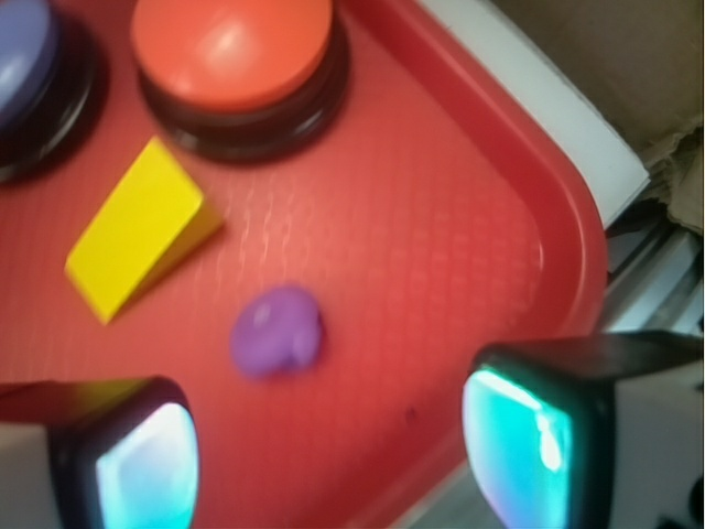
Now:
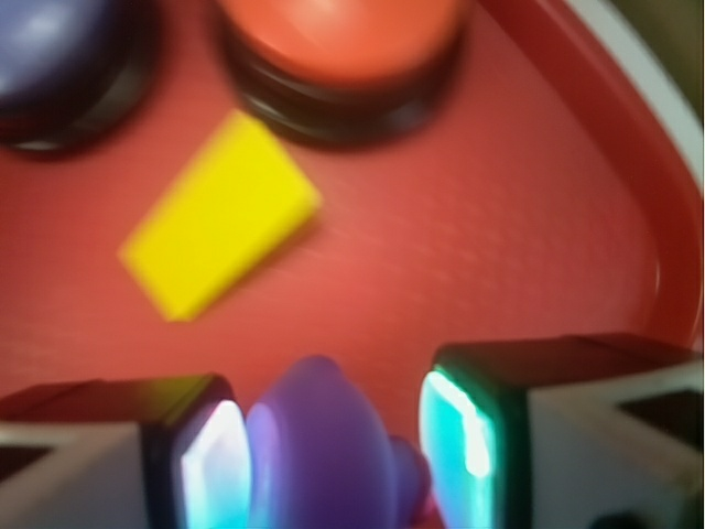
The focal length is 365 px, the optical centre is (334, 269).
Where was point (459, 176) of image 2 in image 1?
[354, 182]
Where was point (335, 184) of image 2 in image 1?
[244, 195]
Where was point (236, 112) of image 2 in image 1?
[155, 138]
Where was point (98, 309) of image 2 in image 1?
[46, 311]
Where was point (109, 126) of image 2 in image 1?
[56, 156]
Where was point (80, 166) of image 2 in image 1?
[34, 191]
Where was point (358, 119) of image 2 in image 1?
[253, 138]
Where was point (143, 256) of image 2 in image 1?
[80, 263]
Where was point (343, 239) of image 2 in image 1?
[251, 242]
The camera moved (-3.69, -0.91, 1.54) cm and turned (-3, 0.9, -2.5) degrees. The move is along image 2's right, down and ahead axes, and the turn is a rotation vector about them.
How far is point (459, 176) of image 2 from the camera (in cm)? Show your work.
Same point in image 1: (354, 182)
Lens distortion: small
Without the rotation = (354, 182) rotated by (3, -0.9, 2.5) degrees = (353, 162)
Shift in x = 353 − 459 = -106 px
Pixels from centre = 353 − 334 = 19 px
Depth = (focal length × move right − pixels from centre × move ahead) ÷ shift = (365 × (-3.69) − 19 × 1.54) ÷ (-106) = (-1346.85 − 29.26) ÷ (-106) = -1376.11 ÷ (-106) = 13.0 cm
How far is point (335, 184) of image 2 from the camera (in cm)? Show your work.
Same point in image 1: (244, 195)
Lens distortion: small
Without the rotation = (244, 195) rotated by (3, -0.9, 2.5) degrees = (241, 170)
Shift in x = 241 − 335 = -94 px
Pixels from centre = 241 − 334 = -93 px
Depth = (focal length × move right − pixels from centre × move ahead) ÷ shift = (365 × (-3.69) − (-93) × 1.54) ÷ (-94) = (-1346.85 − (-143.22)) ÷ (-94) = -1203.63 ÷ (-94) = 12.8 cm
